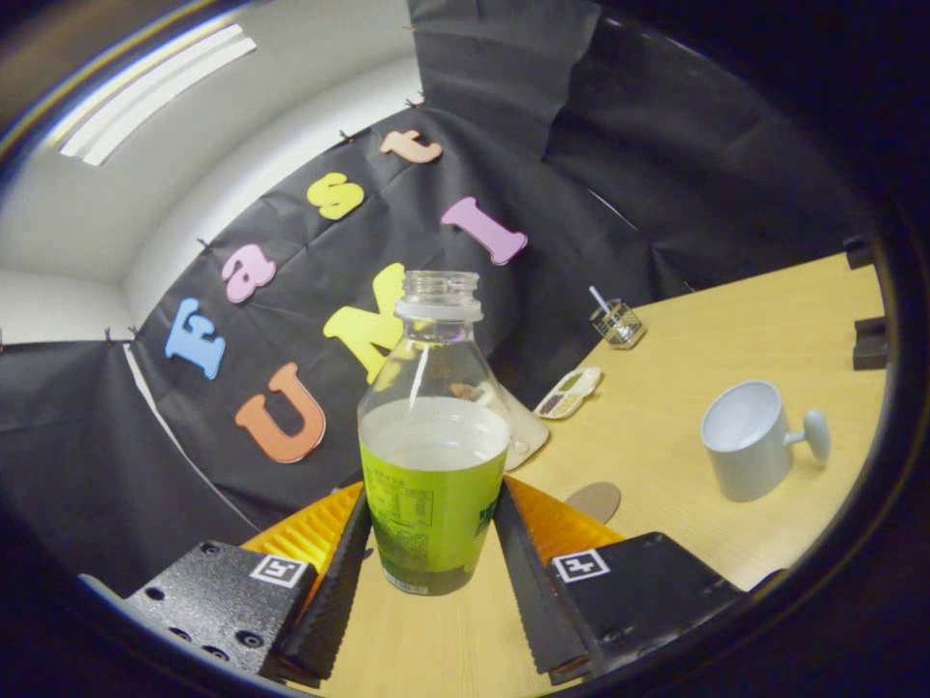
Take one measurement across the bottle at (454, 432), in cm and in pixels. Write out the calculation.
Actual span ≈ 5.7 cm
Endpoints: (358, 432), (510, 432)
Span in the image = 510 − 358 = 152 px
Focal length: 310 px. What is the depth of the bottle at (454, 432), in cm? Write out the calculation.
Depth = focal length × actual span / span in the image = 310 × 5.7 / 152 = 11.6 cm
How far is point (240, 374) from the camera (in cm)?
88.5
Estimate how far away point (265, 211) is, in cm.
95.6
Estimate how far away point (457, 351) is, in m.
0.113
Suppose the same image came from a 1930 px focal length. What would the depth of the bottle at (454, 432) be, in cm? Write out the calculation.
Depth = focal length × actual span / span in the image = 1930 × 5.7 / 152 = 72.4 cm
